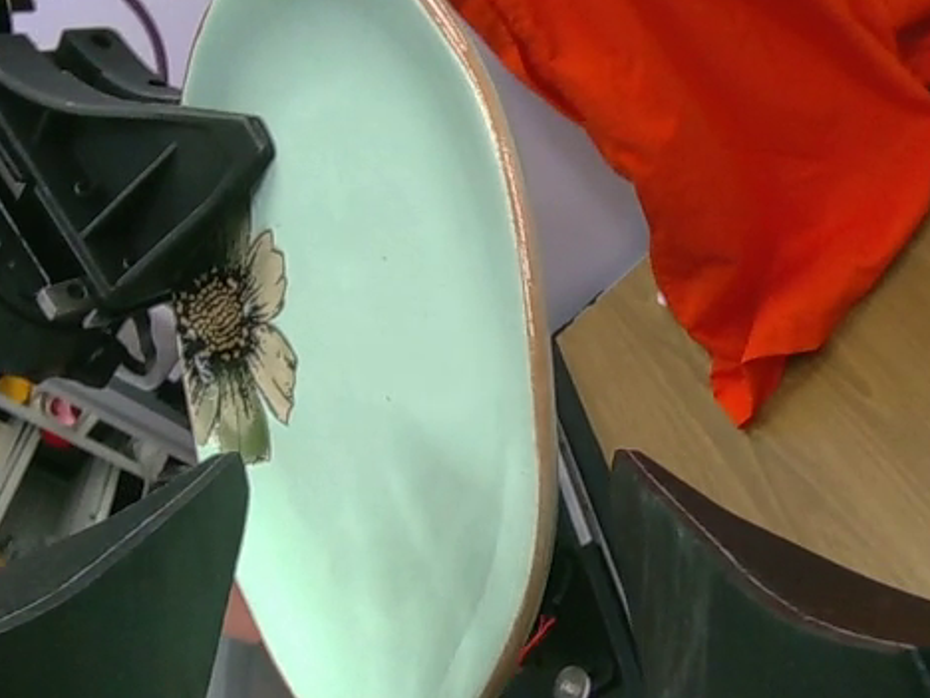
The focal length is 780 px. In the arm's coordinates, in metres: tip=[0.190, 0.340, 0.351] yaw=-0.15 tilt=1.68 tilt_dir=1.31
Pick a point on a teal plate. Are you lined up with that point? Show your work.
Teal plate: pixel (364, 341)
Spot straight below the gripper: (461, 491)
Offset right in the image ≈ -0.015 m
Offset up in the image ≈ 0.047 m
Image right, in the arm's axes = (cos(yaw), sin(yaw)) = (cos(-0.15), sin(-0.15)) = (0.989, -0.149)
Image up, in the arm's axes = (-sin(yaw), cos(yaw)) = (0.149, 0.989)
Move = offset right * image right + offset up * image up = -0.015 * (0.989, -0.149) + 0.047 * (0.149, 0.989) = (-0.008, 0.049) m
Goal = tip + move = (0.190, 0.340) + (-0.008, 0.049) = (0.182, 0.389) m
Distance to move = sqrt((-0.008)^2 + 0.049^2) = 0.050 m
Lined up (within 0.02 m)? 0.050 >= 0.02, so no
